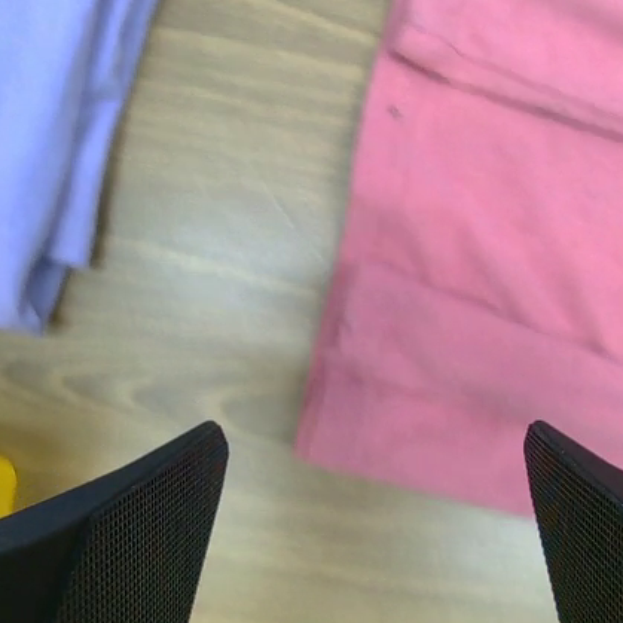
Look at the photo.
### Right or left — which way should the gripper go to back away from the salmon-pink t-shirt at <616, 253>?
left

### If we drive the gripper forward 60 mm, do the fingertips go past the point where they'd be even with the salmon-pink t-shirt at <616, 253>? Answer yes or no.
No.

